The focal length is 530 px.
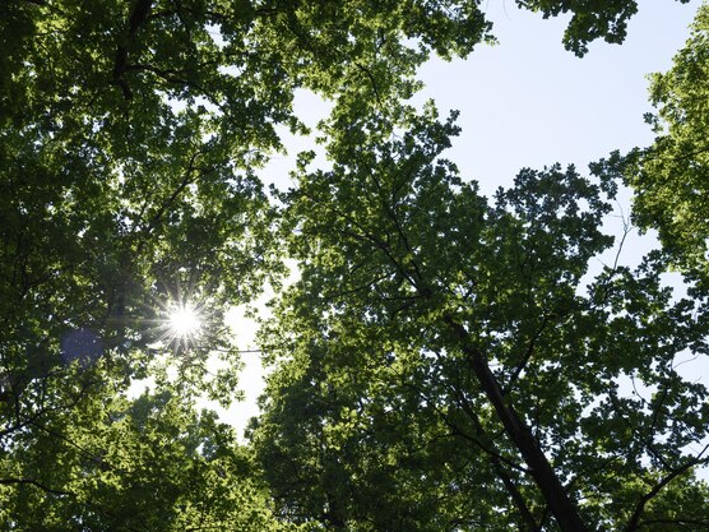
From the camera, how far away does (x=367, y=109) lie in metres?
13.4

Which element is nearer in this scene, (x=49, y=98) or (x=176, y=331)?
(x=49, y=98)

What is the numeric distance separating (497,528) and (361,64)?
37.4ft

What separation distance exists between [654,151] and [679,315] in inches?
293

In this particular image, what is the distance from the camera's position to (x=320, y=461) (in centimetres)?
1964

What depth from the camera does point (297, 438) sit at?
20143 millimetres

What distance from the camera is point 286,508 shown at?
20.1 metres

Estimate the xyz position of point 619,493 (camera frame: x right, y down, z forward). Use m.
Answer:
(5.01, 4.30, 10.09)

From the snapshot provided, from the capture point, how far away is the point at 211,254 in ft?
48.4

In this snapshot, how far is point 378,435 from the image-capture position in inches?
428

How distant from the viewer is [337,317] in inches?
539

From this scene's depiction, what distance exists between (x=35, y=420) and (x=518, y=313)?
32.3ft

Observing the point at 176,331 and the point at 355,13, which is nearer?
the point at 355,13

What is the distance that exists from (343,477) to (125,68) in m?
13.7

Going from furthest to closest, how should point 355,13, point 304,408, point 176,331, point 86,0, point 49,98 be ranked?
point 304,408 → point 176,331 → point 355,13 → point 49,98 → point 86,0

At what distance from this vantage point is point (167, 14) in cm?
1071

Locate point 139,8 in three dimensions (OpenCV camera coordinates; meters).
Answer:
(-3.97, -4.76, 9.70)

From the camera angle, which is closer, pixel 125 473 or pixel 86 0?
pixel 86 0

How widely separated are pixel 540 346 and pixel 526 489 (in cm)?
406

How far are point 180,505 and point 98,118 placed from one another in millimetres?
9215

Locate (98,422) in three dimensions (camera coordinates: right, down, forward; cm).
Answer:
(-592, 363, 1216)

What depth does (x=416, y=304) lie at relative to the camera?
12.6m

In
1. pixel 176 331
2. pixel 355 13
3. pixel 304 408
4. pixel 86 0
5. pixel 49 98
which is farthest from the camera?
pixel 304 408
